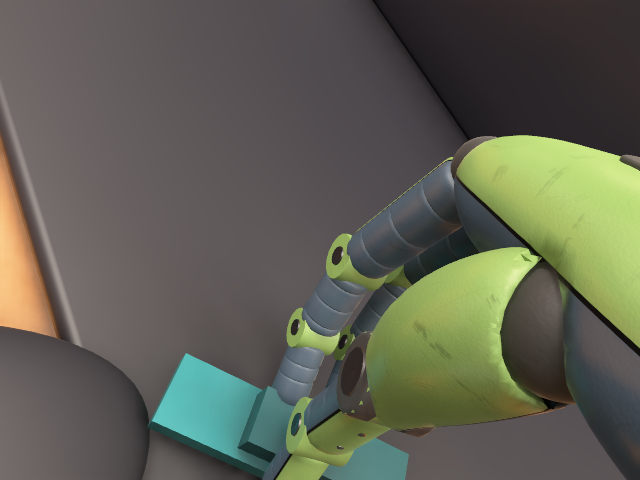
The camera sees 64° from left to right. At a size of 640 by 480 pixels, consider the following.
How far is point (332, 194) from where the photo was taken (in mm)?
296

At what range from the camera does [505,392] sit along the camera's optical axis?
0.266 feet

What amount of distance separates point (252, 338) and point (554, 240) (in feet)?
0.54

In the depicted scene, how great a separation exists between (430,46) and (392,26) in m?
0.05

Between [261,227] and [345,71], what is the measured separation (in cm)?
17.1

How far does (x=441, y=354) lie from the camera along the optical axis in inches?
3.43

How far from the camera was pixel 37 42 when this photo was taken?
0.832 feet

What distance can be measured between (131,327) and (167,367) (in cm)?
2.1

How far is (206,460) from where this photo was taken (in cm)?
18.7

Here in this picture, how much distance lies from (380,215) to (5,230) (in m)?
0.16

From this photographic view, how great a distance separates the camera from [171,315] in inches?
8.28

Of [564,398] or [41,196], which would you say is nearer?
[564,398]

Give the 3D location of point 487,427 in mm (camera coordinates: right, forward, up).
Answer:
(84, 258, -94)

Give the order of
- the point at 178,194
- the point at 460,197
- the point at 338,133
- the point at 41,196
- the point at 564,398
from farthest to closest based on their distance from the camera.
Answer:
the point at 338,133
the point at 178,194
the point at 41,196
the point at 460,197
the point at 564,398

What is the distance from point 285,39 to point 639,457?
0.35 metres

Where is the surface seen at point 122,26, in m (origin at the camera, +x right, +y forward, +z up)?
(-0.111, 0.288, 0.120)

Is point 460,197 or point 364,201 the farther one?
point 364,201

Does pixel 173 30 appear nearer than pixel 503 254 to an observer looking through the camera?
No

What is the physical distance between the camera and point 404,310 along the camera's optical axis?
98 mm

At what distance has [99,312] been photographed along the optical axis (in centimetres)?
19.7

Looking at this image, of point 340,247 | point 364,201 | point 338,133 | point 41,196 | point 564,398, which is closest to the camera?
point 564,398

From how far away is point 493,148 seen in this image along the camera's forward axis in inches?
4.38

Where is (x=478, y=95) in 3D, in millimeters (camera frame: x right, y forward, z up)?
(120, 387, 109)
